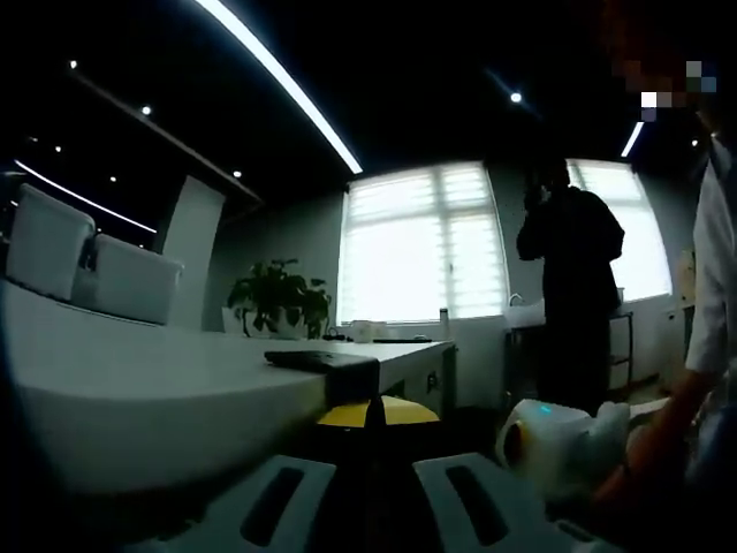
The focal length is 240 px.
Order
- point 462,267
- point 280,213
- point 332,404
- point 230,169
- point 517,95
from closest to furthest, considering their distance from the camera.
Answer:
point 332,404, point 517,95, point 462,267, point 230,169, point 280,213

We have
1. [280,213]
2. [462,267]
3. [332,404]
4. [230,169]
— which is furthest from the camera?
[280,213]

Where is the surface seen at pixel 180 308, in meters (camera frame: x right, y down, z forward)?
(-2.492, 0.350, 2.345)

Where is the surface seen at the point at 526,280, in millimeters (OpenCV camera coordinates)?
(1477, -2, 2053)

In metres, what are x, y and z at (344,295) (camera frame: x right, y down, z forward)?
(-0.353, 0.169, 2.768)

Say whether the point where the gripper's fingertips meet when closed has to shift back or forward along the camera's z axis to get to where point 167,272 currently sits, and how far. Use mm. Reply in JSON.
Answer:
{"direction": "forward", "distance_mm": 518}

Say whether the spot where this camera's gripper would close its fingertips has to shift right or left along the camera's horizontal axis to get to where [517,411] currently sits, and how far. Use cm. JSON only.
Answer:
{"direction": "right", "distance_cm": 9.1}

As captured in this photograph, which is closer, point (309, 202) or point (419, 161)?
point (419, 161)

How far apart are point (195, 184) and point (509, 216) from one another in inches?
160.72

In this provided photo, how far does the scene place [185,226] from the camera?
96.64 inches

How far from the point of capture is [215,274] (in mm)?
3744

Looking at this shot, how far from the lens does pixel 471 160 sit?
259.1 cm

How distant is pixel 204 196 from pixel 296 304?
3.201 metres

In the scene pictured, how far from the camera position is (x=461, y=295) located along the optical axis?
2280 millimetres

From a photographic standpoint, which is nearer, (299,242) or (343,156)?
(343,156)

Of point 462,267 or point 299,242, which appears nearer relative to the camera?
point 462,267

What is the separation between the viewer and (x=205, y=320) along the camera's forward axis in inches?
138.75

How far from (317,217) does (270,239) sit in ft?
2.876

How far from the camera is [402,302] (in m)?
2.492

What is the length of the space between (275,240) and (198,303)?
148.6 cm

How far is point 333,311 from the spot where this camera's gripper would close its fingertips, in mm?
2661

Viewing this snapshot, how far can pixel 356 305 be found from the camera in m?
2.679

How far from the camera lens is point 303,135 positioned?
2554mm

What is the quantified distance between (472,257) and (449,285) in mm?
373

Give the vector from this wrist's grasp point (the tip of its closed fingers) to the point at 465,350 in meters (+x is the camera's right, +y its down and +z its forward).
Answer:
(0.820, 0.586, 1.920)

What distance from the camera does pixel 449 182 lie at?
263.8 centimetres

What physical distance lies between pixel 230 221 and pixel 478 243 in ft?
14.128
